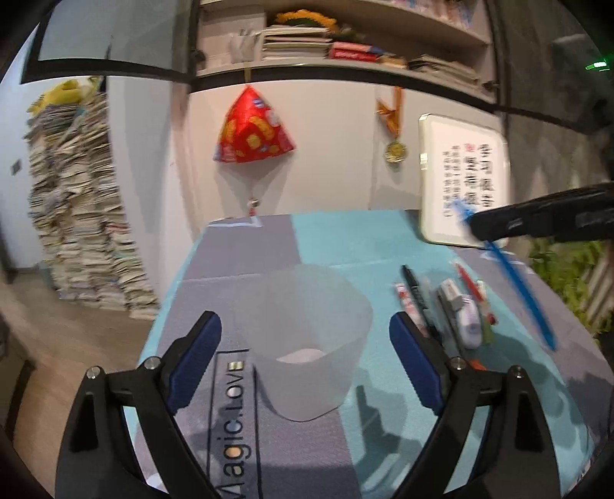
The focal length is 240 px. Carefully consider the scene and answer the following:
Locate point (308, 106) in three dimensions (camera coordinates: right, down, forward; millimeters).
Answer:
(1, -371, 528)

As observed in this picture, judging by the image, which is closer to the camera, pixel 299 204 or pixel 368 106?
pixel 368 106

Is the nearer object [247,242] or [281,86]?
[247,242]

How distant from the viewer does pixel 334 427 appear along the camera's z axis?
136mm

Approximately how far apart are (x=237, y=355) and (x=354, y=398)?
0.354 ft

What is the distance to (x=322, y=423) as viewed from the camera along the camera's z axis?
0.14 m

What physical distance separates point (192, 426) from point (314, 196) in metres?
0.62

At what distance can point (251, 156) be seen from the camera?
49.7 cm

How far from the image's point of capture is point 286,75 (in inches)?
19.60

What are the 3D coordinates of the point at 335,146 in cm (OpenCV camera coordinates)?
(7.2, -28.0, 59.0)

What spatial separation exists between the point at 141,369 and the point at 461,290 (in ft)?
1.08

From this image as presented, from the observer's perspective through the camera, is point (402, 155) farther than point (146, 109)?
Yes

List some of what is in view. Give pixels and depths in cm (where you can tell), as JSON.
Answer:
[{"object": "red pouch", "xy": [253, 127], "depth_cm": 42.1}, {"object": "blue pen", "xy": [520, 289]}, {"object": "frosted translucent cup", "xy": [311, 338]}, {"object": "framed calligraphy board", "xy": [464, 184], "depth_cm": 33.8}, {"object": "medal", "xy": [395, 150], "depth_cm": 59.2}]

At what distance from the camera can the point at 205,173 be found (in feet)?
1.94

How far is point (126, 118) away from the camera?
0.41m

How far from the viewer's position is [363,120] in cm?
55.6

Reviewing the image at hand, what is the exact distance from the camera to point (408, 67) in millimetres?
623

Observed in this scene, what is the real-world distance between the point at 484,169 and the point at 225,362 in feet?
1.61
